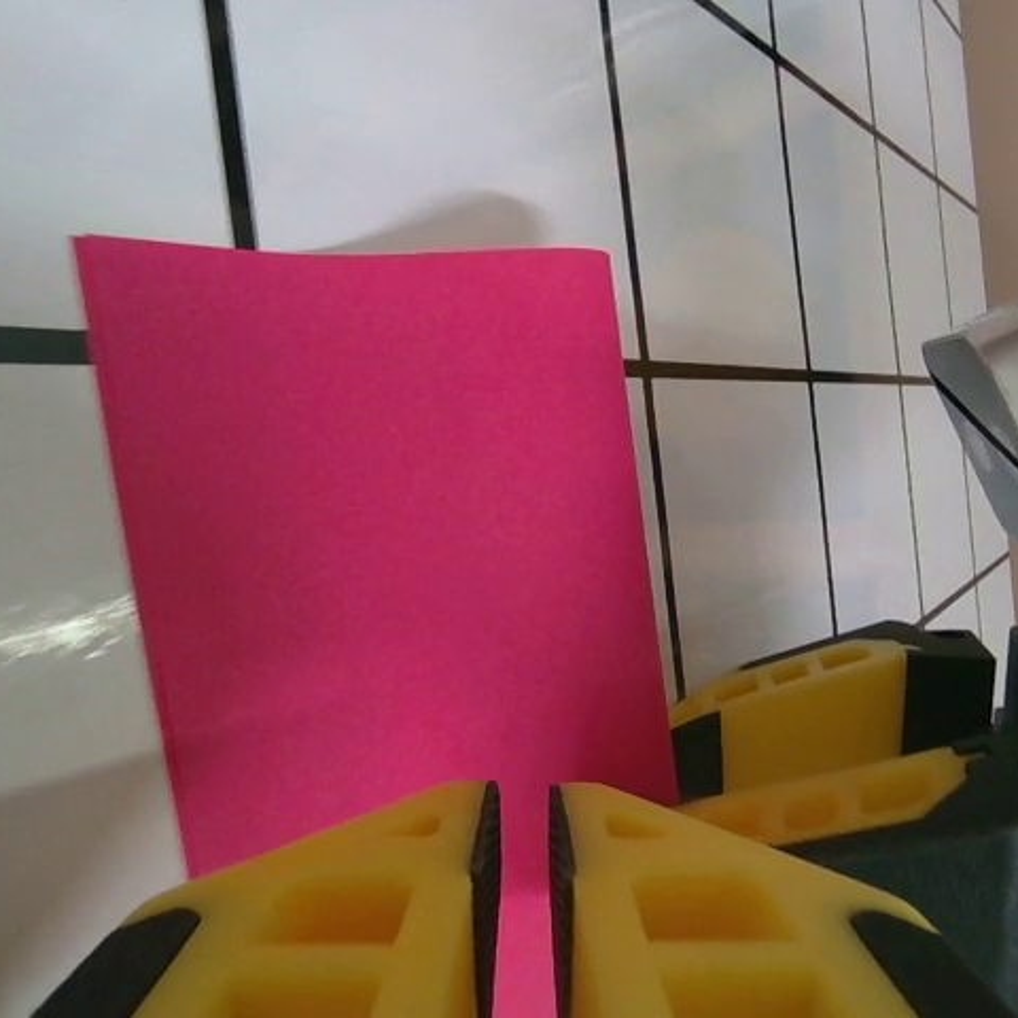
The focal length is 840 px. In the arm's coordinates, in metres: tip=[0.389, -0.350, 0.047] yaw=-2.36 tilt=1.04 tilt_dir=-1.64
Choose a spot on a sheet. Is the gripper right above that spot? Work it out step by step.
Sheet: at (367, 531)
Where the gripper would land: (321, 784)
Error right in the image: about 0.006 m
Error up in the image: about 0.035 m
Image right, in the arm's axes = (cos(yaw), sin(yaw)) = (cos(-2.36), sin(-2.36)) = (-0.710, -0.704)
Image up, in the arm's axes = (-sin(yaw), cos(yaw)) = (0.704, -0.710)
Move = error right * image right + error up * image up = 0.006 * (-0.710, -0.704) + 0.035 * (0.704, -0.710) = (0.020, -0.029) m
New position = tip + move = (0.389, -0.350) + (0.020, -0.029) = (0.409, -0.379) m
Distance to move = sqrt(0.020^2 + (-0.029)^2) = 0.035 m
Lined up (within 0.02 m)? 0.035 >= 0.02, so no
